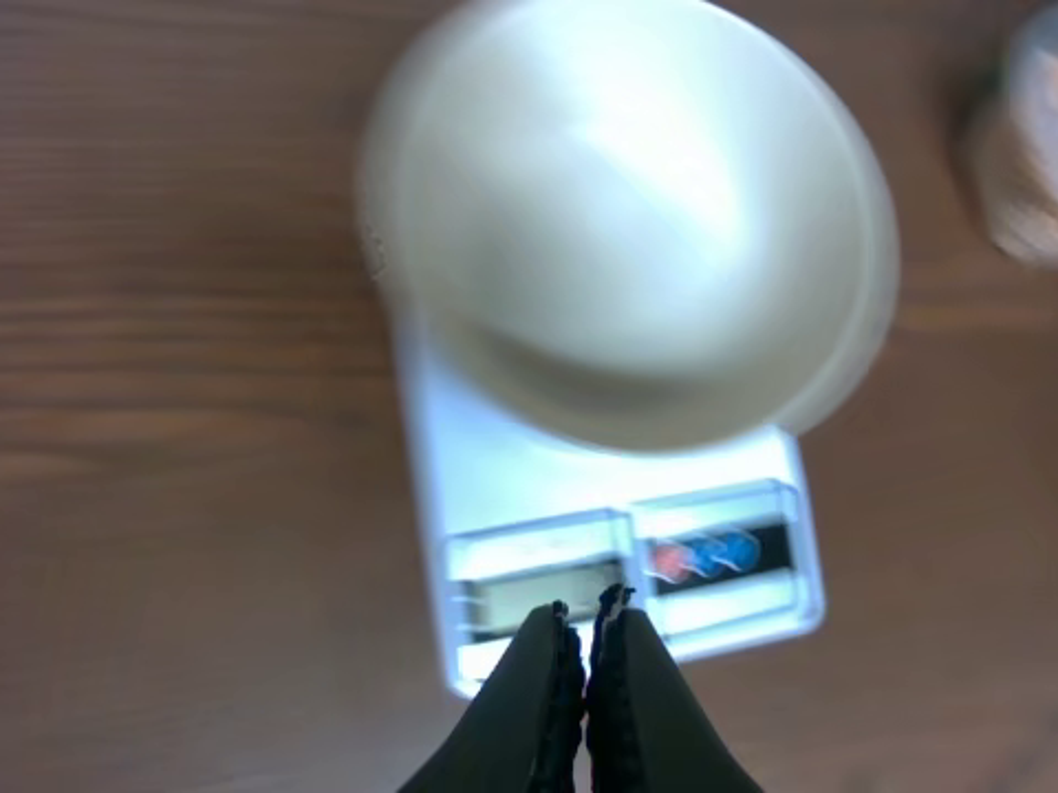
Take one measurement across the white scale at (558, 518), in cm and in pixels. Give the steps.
Real span ≈ 15.7 cm
Edge pixels: (421, 511), (796, 453)
Span in pixels = sqrt((796 - 421)^2 + (511 - 453)^2) = 379 px
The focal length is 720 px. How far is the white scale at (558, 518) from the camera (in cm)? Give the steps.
Distance from the camera = focal length * real span / span in pixels = 720 * 15.7 / 379 = 29.8 cm
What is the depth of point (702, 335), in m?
0.29
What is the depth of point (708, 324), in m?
0.29
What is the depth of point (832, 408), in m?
0.34
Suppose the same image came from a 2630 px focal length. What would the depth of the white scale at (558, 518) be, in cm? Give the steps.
Distance from the camera = focal length * real span / span in pixels = 2630 * 15.7 / 379 = 108.9 cm
